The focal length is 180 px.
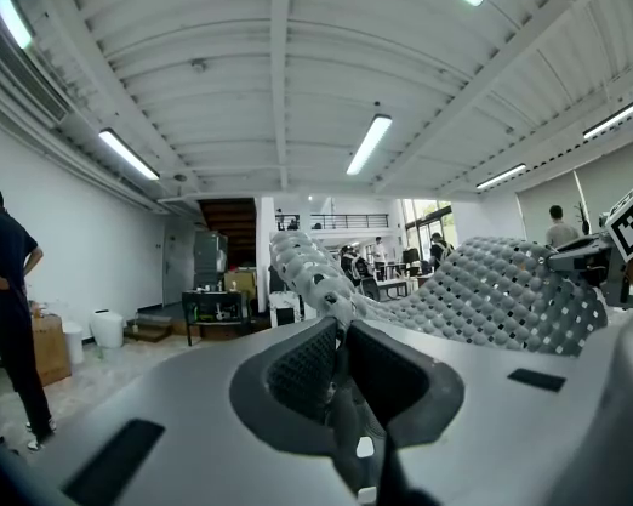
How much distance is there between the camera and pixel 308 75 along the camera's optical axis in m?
1.380

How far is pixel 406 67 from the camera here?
1.211m

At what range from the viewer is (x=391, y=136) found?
223.1 centimetres

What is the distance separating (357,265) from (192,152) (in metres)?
3.093

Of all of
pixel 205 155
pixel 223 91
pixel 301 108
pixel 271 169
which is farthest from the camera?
pixel 271 169

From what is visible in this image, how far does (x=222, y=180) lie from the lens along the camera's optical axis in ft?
10.224

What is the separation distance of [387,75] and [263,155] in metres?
2.170

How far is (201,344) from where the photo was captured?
265.8 cm

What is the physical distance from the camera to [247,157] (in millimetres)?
2704

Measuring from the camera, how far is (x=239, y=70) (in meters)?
1.189

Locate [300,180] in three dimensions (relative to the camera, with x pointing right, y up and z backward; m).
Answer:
(-0.339, 1.405, -3.391)

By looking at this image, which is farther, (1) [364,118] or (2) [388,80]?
(1) [364,118]

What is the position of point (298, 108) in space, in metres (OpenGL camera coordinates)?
(-0.258, 1.739, -1.837)

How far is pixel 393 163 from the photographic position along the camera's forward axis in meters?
2.745

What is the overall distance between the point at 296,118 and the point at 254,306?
314.6 centimetres

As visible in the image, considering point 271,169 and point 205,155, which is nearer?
point 205,155

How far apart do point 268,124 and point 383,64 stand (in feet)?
5.165

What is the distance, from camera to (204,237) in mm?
3296

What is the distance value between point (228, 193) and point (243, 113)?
5.512 feet

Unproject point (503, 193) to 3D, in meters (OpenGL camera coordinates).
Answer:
(4.685, 1.367, -3.077)

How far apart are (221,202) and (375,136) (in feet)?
10.715

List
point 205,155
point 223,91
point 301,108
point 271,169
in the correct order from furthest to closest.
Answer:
point 271,169 > point 205,155 > point 301,108 > point 223,91

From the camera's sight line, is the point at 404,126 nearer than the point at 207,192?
Yes
